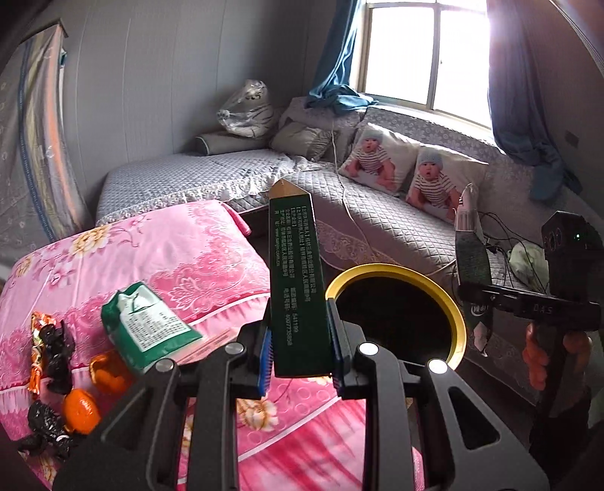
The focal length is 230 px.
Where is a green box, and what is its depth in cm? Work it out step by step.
Location: (298, 309)
Opposite edges: (271, 287), (323, 283)
Span in the image = sqrt((323 - 271)^2 + (287 - 283)^2) = 52 px
Physical span: about 2.3 cm
Distance = focal length * physical span / span in the image = 230 * 2.3 / 52 = 10.2 cm
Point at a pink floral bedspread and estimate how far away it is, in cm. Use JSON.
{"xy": [301, 439], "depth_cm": 16.8}
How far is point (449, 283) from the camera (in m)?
0.651
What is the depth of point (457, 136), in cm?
101.8
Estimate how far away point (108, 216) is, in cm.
71.0
